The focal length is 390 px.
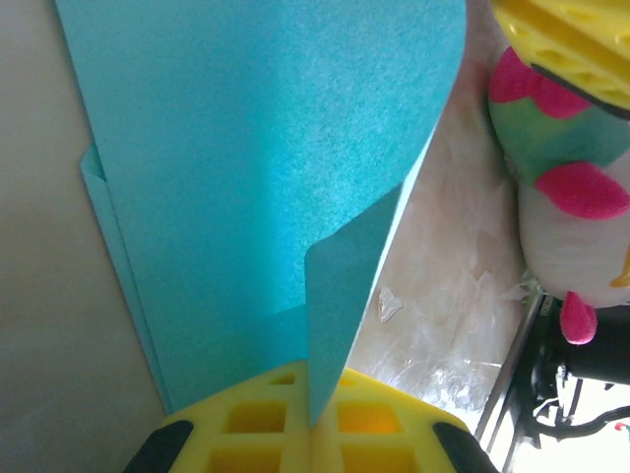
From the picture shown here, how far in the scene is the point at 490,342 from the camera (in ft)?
0.753

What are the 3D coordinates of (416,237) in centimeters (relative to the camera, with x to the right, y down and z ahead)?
(4.7, -0.1, 16.7)

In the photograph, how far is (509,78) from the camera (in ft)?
0.712

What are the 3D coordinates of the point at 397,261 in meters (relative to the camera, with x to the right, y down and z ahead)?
(0.035, 0.009, 0.154)

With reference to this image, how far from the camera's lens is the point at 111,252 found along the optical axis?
75mm

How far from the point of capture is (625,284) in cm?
23.3

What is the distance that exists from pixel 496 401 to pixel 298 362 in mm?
198

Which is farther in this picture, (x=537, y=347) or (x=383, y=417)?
(x=537, y=347)

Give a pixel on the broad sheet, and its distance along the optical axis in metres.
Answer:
(266, 148), 0.095 metres

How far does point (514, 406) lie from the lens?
260 mm

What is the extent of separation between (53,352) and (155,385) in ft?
0.069

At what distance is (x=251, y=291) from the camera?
92 mm

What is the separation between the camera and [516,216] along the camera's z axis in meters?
0.282

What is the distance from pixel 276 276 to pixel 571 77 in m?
0.093

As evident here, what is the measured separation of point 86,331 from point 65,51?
0.169 ft

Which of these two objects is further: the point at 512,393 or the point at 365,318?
the point at 512,393

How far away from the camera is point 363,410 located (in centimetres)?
7.2

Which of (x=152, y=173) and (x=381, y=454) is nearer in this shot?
(x=381, y=454)
